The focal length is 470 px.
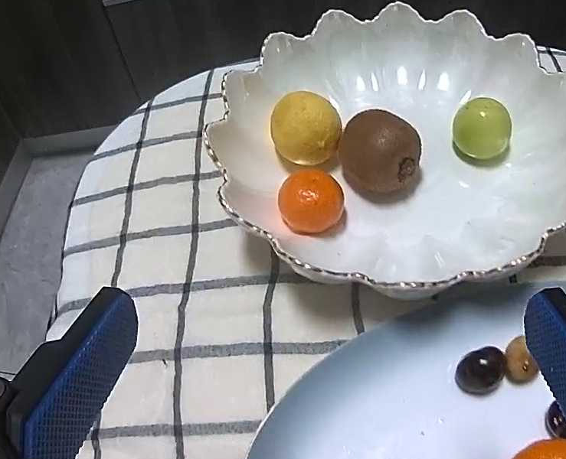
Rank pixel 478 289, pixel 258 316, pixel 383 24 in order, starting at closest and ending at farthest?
1. pixel 478 289
2. pixel 258 316
3. pixel 383 24

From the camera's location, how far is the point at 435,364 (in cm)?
27.3

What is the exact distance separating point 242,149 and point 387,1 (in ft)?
2.163

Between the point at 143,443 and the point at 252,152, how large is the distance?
0.228m

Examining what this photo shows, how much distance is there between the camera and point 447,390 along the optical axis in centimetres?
26.4

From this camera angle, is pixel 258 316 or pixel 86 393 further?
pixel 258 316

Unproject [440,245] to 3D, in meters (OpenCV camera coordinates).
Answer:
(0.110, 0.013, 0.319)

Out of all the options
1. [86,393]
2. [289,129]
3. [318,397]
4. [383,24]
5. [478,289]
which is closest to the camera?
[86,393]

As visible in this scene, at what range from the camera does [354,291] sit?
31.9cm

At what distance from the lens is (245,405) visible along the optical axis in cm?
28.3

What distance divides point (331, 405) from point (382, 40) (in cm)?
32.1

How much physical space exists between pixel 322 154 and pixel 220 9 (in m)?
0.645

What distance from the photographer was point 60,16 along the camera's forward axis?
2.768 ft

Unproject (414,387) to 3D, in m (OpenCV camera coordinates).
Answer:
(0.077, 0.098, 0.268)

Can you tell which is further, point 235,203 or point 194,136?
point 194,136

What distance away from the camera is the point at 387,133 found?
321mm

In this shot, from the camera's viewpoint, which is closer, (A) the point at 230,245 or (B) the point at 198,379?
(B) the point at 198,379

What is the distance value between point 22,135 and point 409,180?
1.134 metres

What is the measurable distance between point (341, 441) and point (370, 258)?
12.7 centimetres

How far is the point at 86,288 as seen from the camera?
350mm

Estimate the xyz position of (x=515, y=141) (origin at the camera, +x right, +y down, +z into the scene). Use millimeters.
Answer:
(192, -69, 350)

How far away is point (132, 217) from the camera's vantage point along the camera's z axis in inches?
15.20

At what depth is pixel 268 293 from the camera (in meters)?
0.329
